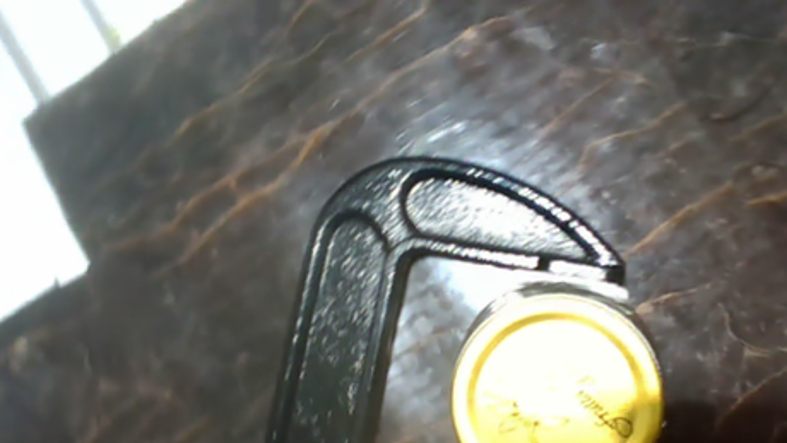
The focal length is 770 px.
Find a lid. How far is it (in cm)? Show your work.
Position in the image: (555, 394)
Edge pixels: (454, 414), (656, 361)
Span in pixels = √((656 - 454)² + (414 - 361)²) = 209 px
True span ≈ 6.9 cm
Distance = focal length · true span / span in pixels = 770 · 6.9 / 209 = 25.4 cm
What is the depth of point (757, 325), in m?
0.34
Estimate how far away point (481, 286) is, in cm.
35.0
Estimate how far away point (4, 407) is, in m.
0.38
